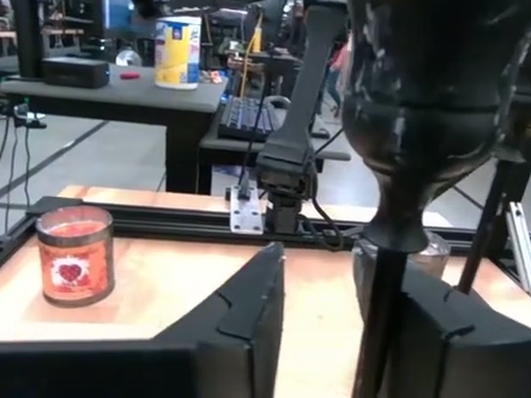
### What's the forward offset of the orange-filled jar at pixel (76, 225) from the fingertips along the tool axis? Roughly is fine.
approx. 11 inches

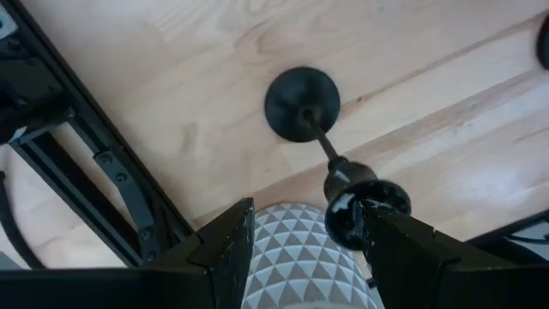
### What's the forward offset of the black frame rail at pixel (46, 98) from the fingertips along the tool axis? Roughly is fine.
approx. 4 inches

